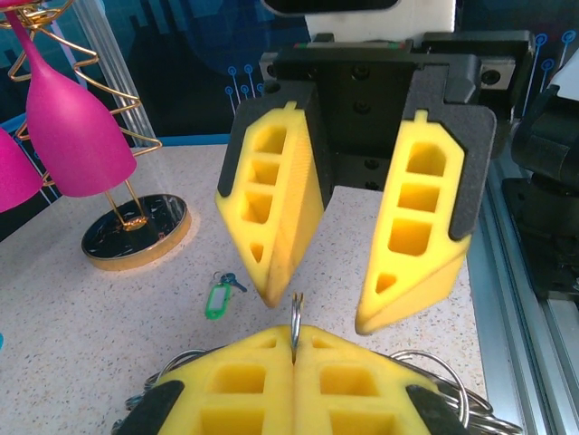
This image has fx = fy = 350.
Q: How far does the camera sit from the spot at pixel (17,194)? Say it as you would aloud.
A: thirty-six centimetres
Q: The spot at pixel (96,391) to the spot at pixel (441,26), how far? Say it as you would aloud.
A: thirty-nine centimetres
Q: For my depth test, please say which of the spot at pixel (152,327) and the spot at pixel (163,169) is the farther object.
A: the spot at pixel (163,169)
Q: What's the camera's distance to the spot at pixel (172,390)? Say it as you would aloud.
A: six centimetres
